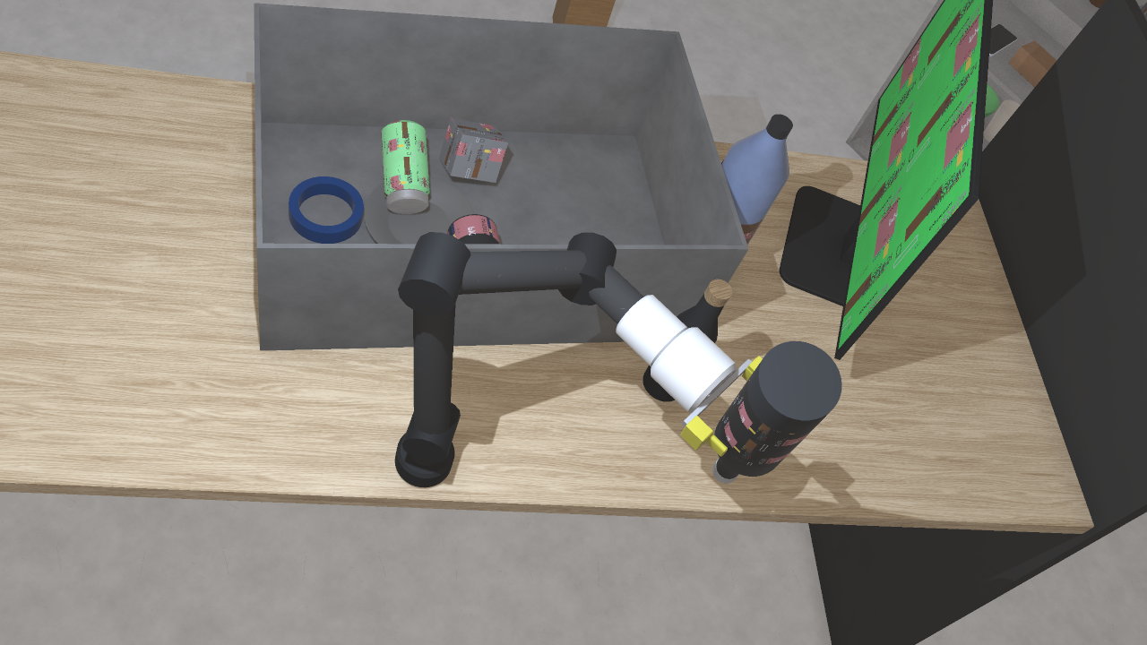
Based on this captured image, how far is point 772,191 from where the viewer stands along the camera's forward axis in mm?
1366

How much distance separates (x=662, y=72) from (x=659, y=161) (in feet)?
0.443

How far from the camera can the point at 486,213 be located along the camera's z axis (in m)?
1.519

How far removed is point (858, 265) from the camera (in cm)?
147.3

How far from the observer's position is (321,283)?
3.975 ft

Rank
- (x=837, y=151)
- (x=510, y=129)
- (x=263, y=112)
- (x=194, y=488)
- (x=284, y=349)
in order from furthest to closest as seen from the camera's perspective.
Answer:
1. (x=837, y=151)
2. (x=510, y=129)
3. (x=263, y=112)
4. (x=284, y=349)
5. (x=194, y=488)

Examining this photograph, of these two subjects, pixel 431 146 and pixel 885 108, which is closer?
pixel 431 146

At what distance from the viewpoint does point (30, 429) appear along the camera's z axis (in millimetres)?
1189

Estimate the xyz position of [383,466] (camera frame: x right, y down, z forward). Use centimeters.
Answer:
(-23.5, 17.8, 126.5)

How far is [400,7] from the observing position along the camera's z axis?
2.953m

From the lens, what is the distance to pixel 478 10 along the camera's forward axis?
302.6 cm

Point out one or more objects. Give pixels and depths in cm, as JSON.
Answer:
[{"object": "bottle", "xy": [776, 409], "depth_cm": 90.2}, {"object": "monitor", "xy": [901, 176], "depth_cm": 143.1}]

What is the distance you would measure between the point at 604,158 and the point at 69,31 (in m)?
1.728

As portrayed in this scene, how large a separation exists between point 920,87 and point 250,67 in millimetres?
1835

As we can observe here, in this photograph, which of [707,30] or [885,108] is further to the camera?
[707,30]

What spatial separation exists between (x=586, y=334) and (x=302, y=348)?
381 millimetres

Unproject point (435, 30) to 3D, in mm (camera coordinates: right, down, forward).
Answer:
(-191, -407, 1423)

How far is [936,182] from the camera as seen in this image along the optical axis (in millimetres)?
1268
